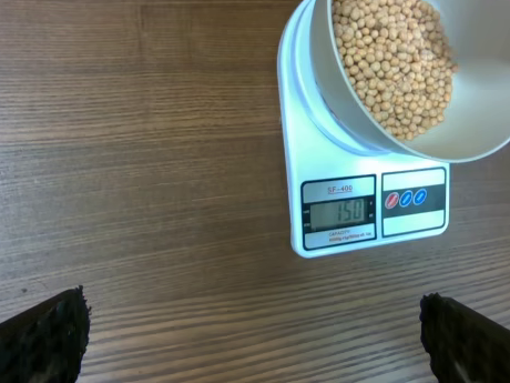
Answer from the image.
nearer to end effector the white kitchen scale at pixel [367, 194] vs the white bowl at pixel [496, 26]: The white kitchen scale
